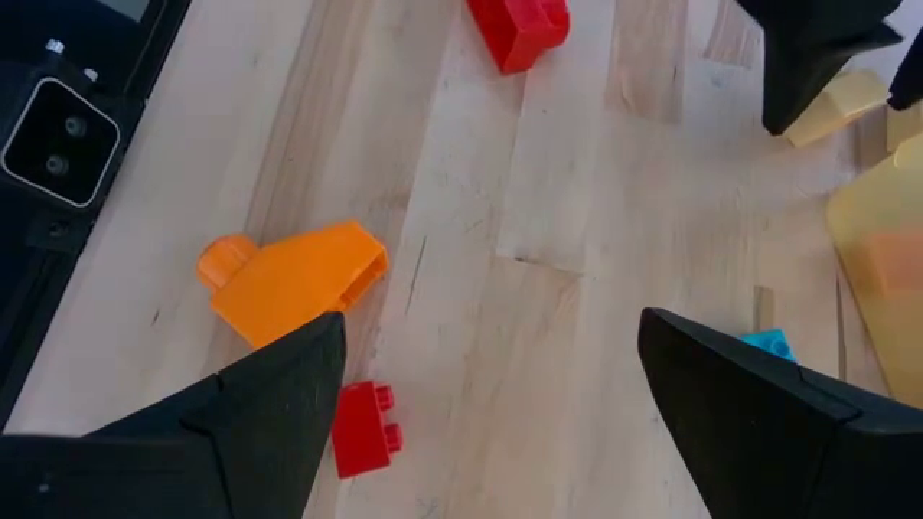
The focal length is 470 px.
<question>The gripper needs to line up with the orange block at 296,281; what side-to-side move does that take? No need to be exact.</question>
<answer>8cm left</answer>
<question>If we only count the gripper's forward direction, how far is the orange block at 296,281 from the fingertips? No need to be exact.</question>
<answer>8cm</answer>
